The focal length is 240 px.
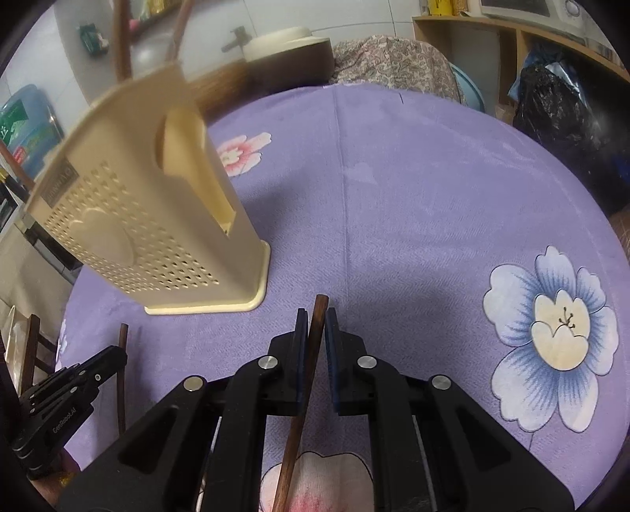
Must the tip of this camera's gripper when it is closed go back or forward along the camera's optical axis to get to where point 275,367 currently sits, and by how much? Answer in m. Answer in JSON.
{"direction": "back", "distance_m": 0.056}

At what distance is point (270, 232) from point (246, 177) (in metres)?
0.110

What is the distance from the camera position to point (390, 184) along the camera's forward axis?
204mm

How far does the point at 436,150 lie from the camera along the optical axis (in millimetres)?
219

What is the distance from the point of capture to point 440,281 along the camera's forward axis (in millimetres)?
141

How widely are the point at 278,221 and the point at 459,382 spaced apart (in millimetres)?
184

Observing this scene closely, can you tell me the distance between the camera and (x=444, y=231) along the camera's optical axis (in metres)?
0.161

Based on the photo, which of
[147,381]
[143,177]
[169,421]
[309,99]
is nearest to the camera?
[169,421]

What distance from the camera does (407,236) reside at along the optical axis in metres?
0.167

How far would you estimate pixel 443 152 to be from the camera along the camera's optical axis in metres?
0.215

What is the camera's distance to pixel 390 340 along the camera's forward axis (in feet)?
0.421

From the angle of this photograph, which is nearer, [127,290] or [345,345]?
[345,345]

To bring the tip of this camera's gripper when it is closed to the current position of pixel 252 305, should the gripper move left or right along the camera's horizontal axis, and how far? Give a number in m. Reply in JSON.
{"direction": "left", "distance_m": 0.044}

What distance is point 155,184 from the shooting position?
0.080m

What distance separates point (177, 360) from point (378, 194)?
0.701 ft

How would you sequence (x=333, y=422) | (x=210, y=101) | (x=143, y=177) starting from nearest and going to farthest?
(x=143, y=177)
(x=333, y=422)
(x=210, y=101)

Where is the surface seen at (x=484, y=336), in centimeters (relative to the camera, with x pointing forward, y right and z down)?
(11.1, 10.0, 4.8)

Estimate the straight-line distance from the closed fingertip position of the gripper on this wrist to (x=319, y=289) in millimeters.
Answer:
34

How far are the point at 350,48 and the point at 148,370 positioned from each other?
2.807ft

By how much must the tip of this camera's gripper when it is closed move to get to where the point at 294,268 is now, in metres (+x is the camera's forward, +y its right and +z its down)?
(0.047, -0.017, -0.026)

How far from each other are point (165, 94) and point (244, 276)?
0.117 metres

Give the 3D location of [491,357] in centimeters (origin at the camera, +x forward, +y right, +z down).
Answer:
(10.3, 10.1, 5.9)

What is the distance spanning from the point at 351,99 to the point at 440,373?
40.0cm

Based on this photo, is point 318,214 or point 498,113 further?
point 498,113

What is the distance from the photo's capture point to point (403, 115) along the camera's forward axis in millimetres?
279

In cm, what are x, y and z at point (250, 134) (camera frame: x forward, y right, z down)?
(36.2, -11.0, -20.0)

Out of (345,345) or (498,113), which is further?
(498,113)
